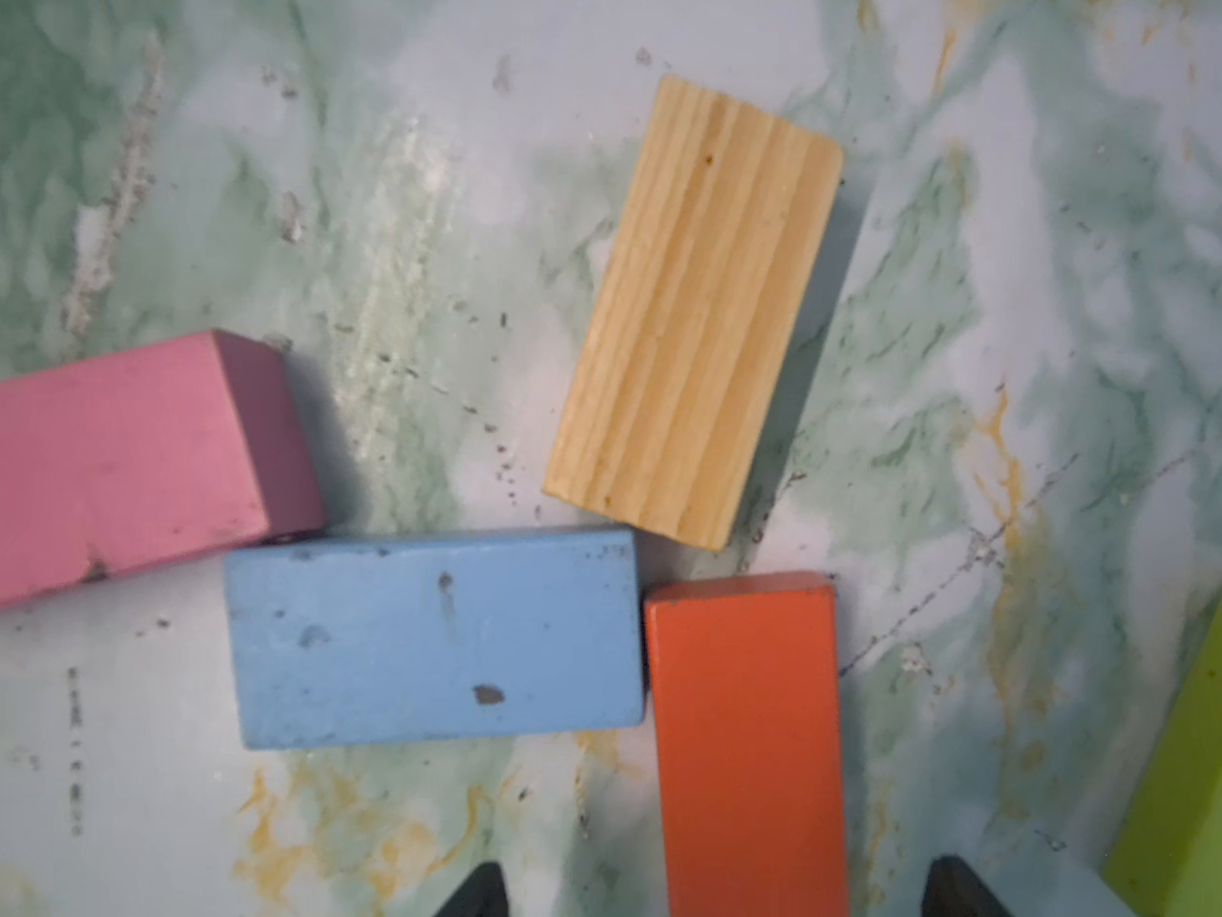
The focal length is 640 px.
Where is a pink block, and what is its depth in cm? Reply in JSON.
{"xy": [46, 480], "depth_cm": 9.0}
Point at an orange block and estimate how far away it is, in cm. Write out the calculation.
Pixel: (747, 777)
Opposite edges: (659, 787), (842, 772)
Size in pixels = sqrt((842 - 659)**2 + (787 - 772)**2) = 184 px
Physical size ~ 2.9 cm
Distance = focal length * physical size / size in pixels = 640 * 2.9 / 184 = 10.1 cm
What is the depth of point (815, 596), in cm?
9.9
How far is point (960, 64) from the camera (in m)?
0.108
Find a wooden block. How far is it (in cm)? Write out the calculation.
Pixel: (695, 309)
Opposite edges: (603, 286), (787, 343)
Size in pixels = sqrt((787 - 603)**2 + (343 - 286)**2) = 193 px
Physical size ~ 2.8 cm
Distance = focal length * physical size / size in pixels = 640 * 2.8 / 193 = 9.3 cm
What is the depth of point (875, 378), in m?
0.112
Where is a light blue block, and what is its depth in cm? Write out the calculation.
Pixel: (437, 638)
Opposite edges: (231, 649), (642, 622)
Size in pixels = sqrt((642 - 231)**2 + (649 - 622)**2) = 412 px
Physical size ~ 6.1 cm
Distance = focal length * physical size / size in pixels = 640 * 6.1 / 412 = 9.5 cm
